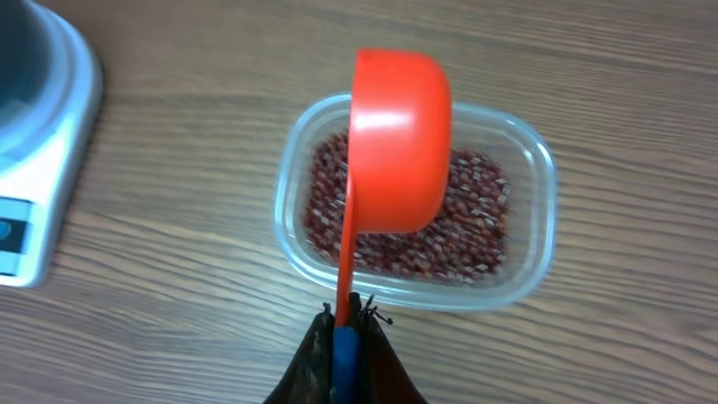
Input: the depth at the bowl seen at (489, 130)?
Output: About 223 mm.
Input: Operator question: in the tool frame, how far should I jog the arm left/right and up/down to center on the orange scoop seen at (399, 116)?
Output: 12 mm to the right and 51 mm up.
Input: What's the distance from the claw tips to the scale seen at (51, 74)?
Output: About 309 mm.
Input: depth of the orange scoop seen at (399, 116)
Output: About 99 mm.
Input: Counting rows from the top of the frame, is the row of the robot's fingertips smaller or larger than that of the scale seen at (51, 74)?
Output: Larger.
